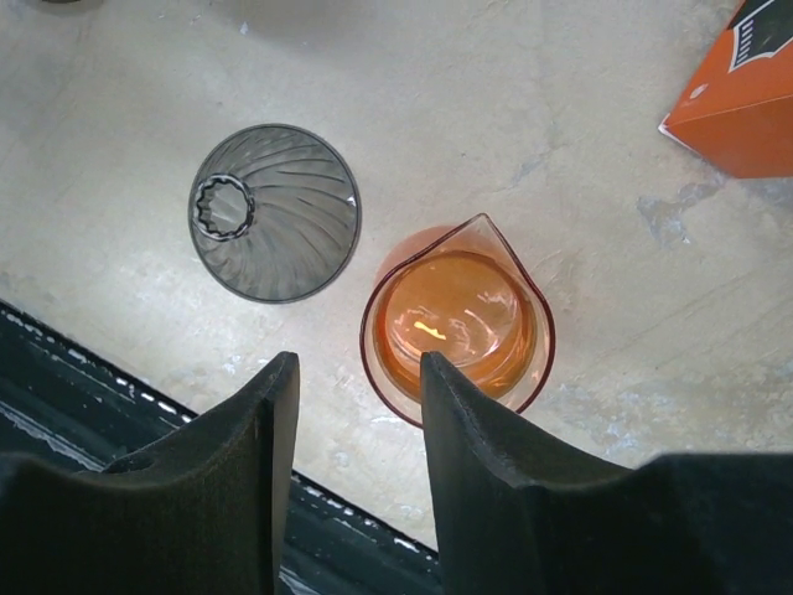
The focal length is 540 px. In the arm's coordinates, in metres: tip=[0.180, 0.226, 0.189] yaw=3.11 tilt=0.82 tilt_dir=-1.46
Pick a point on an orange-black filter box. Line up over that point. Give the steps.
Orange-black filter box: at (776, 114)
Where the gripper would land: (406, 305)
Offset right in the image ≈ 0.158 m
Offset up in the image ≈ 0.087 m
Image right, in the arm's axes = (cos(yaw), sin(yaw)) = (cos(3.11), sin(3.11)) = (-1.000, 0.032)
Image up, in the arm's axes = (-sin(yaw), cos(yaw)) = (-0.032, -1.000)
Move = offset right × image right + offset up × image up = 0.158 × (-1.000, 0.032) + 0.087 × (-0.032, -1.000) = (-0.161, -0.082) m
Goal = tip + move = (0.180, 0.226) + (-0.161, -0.082) = (0.019, 0.144) m
Distance to move = √((-0.161)² + (-0.082)²) = 0.181 m
Lined up before the move (within 0.02 m)? 0.181 ≥ 0.02, so no
